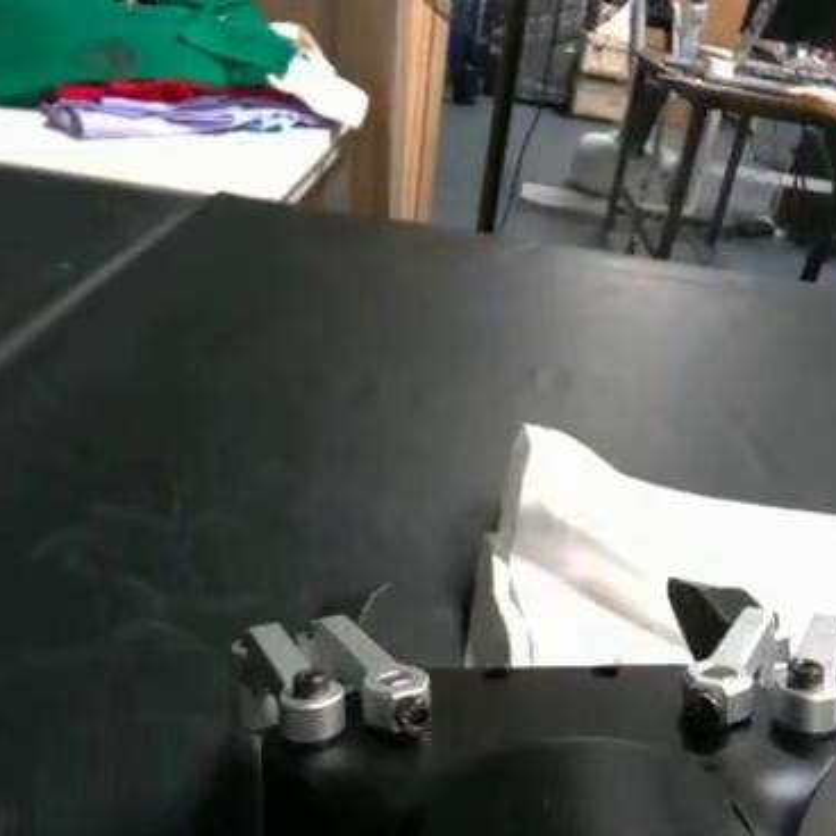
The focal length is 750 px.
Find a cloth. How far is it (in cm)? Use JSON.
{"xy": [112, 116], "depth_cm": 65.8}
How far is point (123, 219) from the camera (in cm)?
49.5
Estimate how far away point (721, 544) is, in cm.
29.7
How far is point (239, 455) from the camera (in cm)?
30.2
